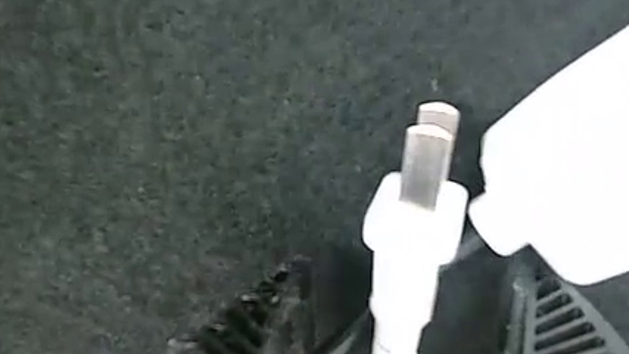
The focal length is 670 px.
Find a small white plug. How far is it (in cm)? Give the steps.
Pixel: (414, 219)
Endpoints: (363, 231), (449, 262)
Span in the image = √((449 - 363)² + (262 - 231)²) = 91 px
Real span ≈ 1.4 cm
Depth = focal length × real span / span in the image = 670 × 1.4 / 91 = 10.3 cm
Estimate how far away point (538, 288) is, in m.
0.115
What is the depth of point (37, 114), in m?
0.117
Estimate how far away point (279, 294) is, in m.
0.116
